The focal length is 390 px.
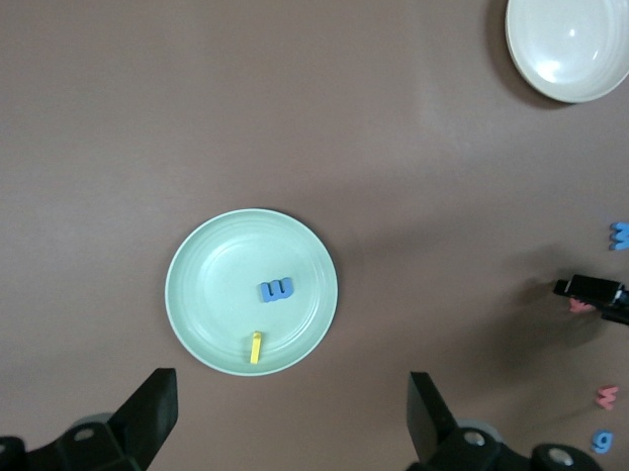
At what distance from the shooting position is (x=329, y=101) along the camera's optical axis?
47.9 cm

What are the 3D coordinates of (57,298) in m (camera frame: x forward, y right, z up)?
(0.450, -0.297, -0.073)

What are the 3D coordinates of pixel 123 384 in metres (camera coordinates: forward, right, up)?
(0.469, -0.230, -0.180)

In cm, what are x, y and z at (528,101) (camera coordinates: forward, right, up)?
(51.9, 28.5, 17.9)

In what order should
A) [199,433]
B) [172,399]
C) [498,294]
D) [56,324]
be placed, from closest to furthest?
[172,399], [56,324], [199,433], [498,294]

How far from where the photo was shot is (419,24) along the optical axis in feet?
1.604

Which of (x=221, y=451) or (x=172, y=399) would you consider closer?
(x=172, y=399)

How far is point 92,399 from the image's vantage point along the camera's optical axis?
1.523ft

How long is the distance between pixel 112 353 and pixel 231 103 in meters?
0.328

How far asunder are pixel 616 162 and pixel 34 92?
74.3 cm

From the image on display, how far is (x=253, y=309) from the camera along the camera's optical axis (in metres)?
0.480

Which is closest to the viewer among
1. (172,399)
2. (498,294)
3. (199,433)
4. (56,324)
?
(172,399)

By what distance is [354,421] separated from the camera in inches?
20.39

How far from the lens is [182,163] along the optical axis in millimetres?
459

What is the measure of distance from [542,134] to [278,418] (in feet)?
1.694

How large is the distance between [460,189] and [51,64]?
503 millimetres

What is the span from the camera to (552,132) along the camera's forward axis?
52.8cm

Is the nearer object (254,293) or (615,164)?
(254,293)

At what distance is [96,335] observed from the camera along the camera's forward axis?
45.9 cm

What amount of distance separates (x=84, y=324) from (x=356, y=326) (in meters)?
0.328

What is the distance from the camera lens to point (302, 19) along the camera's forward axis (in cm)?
46.7

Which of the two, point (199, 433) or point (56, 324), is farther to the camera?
point (199, 433)

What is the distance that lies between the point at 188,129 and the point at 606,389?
68.9 centimetres
